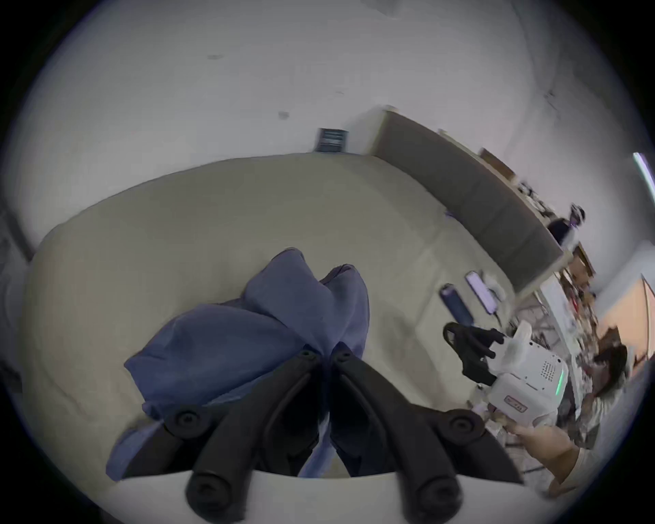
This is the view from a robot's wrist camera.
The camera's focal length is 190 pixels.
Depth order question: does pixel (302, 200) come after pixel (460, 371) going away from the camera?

yep

